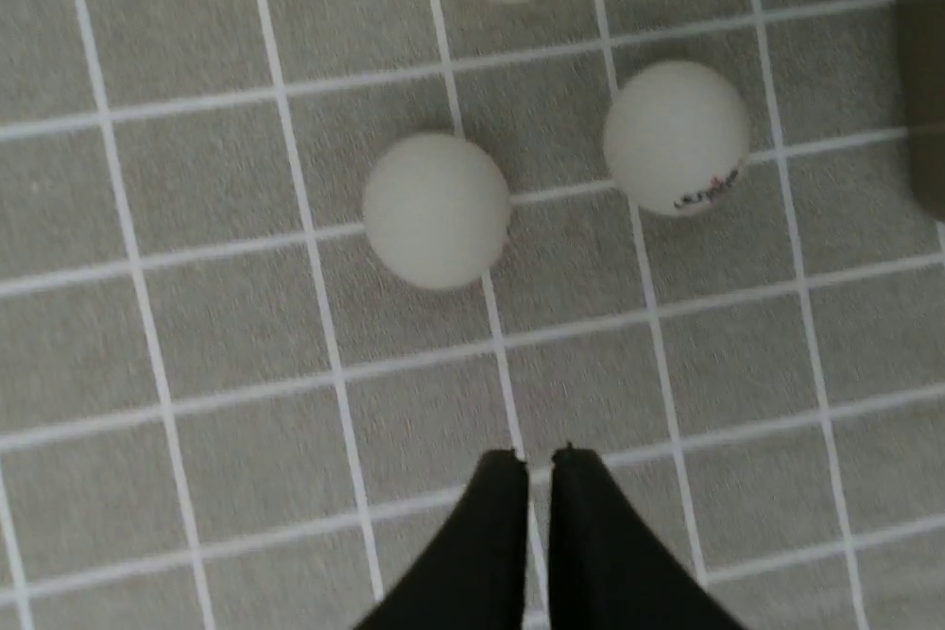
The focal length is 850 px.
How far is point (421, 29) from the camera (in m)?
0.25
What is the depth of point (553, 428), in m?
0.25
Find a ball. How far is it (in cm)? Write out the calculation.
Position in the image: (676, 132)
Edge pixels: (623, 190), (730, 83)
Apparent span = sqrt((730 - 623)^2 + (190 - 83)^2) = 151 px
Real span: about 3.9 cm
Depth = focal length * real span / apparent span = 850 * 3.9 / 151 = 22.0 cm
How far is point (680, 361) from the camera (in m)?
0.26
